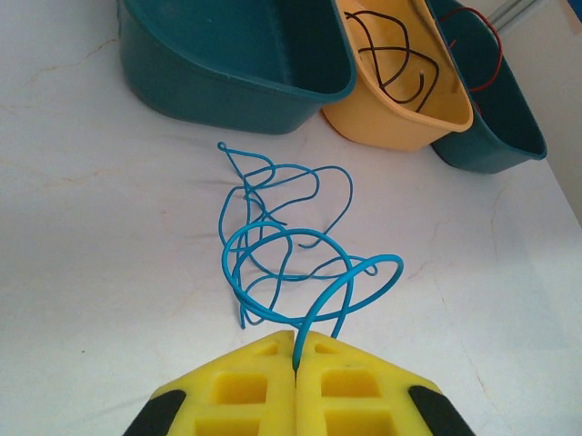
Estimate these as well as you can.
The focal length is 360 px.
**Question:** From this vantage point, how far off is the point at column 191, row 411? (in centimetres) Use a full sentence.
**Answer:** The point at column 191, row 411 appears at a camera distance of 5.8 cm.

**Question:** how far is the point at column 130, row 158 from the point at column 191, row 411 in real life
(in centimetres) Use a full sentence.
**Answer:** The distance from the point at column 191, row 411 to the point at column 130, row 158 is 18.8 cm.

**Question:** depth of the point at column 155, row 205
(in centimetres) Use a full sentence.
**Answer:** The depth of the point at column 155, row 205 is 21.0 cm.

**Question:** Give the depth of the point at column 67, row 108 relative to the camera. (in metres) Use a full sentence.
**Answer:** The estimated depth of the point at column 67, row 108 from the camera is 0.204 m.

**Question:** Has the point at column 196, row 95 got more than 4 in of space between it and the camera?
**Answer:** Yes

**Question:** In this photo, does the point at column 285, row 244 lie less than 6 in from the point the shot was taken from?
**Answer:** No

